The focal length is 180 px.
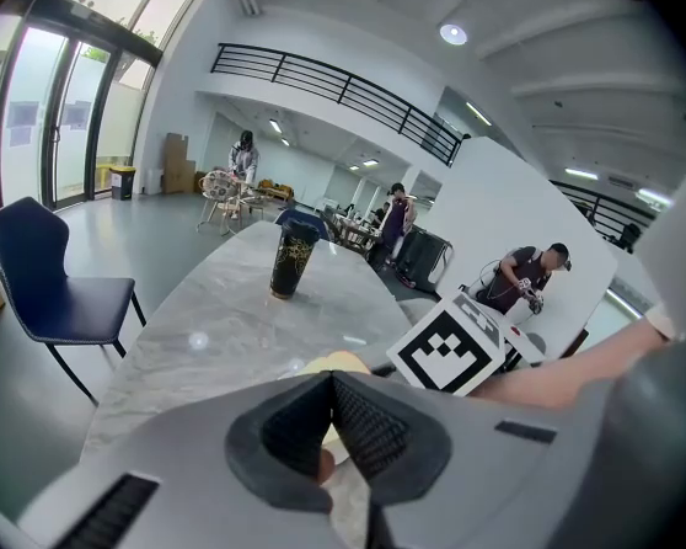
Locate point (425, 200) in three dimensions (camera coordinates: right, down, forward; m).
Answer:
(2.298, -2.041, 4.734)

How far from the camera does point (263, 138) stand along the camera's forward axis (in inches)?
187.31

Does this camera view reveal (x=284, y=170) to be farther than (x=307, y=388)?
Yes

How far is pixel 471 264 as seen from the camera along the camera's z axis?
110.75 inches

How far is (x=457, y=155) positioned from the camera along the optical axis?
11.439 feet

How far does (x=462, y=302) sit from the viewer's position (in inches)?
5.77

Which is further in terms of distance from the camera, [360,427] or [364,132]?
[364,132]

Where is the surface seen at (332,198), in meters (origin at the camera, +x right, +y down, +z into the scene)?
(-0.313, -2.435, 5.700)

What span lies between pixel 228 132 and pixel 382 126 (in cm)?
405.0

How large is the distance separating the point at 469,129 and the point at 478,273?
4.017 metres

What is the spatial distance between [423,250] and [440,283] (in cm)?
74.3

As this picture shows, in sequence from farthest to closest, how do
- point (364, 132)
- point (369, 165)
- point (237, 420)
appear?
point (369, 165) → point (364, 132) → point (237, 420)

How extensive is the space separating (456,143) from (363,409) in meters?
5.484

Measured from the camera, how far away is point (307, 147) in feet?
16.451

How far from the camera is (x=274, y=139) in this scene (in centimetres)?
482.7

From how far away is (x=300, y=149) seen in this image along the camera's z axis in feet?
16.604

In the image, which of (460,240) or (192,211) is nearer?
(192,211)

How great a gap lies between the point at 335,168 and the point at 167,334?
6.257 m

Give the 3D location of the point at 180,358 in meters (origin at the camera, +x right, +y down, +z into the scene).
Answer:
(-0.245, 0.129, 0.205)

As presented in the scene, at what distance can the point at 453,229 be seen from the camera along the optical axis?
10.907 ft

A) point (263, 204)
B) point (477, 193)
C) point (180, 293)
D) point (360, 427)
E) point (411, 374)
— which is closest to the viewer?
point (360, 427)

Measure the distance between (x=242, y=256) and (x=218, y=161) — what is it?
17.577ft

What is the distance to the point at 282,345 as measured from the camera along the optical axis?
0.329 meters
